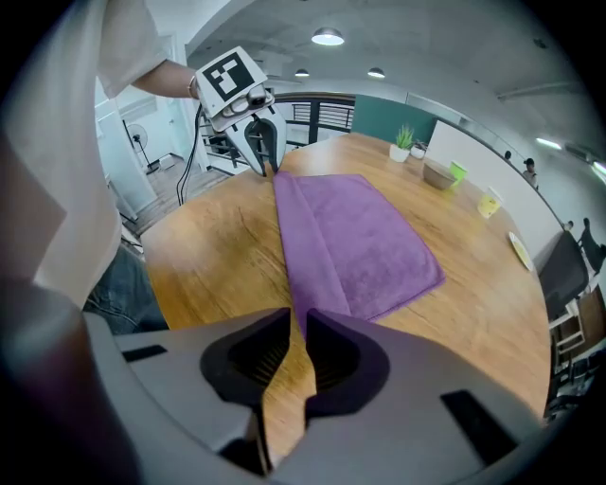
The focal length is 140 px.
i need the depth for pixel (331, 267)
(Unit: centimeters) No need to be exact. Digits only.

16

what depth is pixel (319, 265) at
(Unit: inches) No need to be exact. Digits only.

6

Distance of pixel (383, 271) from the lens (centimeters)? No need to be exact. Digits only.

15

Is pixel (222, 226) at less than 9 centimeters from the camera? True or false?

false

